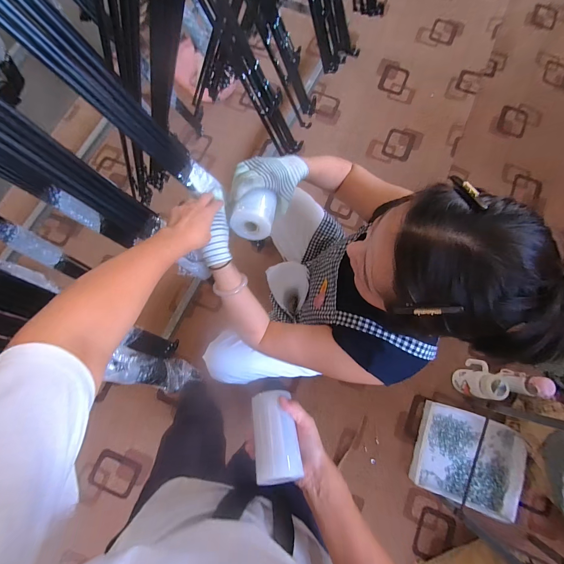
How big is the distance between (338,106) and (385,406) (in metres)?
1.53

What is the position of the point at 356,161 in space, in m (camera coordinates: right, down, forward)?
(0.389, -0.628, 1.481)

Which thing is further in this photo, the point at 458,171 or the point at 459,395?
the point at 458,171

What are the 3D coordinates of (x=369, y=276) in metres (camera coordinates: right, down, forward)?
(0.108, -0.007, 0.354)

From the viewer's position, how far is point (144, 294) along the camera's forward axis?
324mm

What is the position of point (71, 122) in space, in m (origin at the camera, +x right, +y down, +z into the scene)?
(-1.157, -0.878, 1.569)

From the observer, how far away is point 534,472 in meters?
1.05

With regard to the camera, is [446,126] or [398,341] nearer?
[398,341]

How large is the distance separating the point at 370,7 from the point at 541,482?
5.599 feet

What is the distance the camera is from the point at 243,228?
0.54m

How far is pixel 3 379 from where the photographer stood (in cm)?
18.2

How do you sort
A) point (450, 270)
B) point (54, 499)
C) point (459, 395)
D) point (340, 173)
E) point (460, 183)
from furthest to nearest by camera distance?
point (459, 395)
point (340, 173)
point (460, 183)
point (450, 270)
point (54, 499)

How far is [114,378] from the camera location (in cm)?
49.3

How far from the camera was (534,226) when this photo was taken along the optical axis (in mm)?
268

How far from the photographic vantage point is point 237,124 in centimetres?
149.0

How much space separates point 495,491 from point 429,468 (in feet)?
0.80

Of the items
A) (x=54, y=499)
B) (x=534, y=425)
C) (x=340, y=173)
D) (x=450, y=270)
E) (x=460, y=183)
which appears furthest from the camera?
(x=534, y=425)

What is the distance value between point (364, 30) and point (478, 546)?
7.668ft

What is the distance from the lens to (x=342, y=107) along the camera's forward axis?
1.56 metres

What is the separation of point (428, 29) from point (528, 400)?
6.479 feet

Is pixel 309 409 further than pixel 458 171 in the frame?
No

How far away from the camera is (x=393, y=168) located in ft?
4.72

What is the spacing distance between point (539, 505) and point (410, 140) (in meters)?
1.68
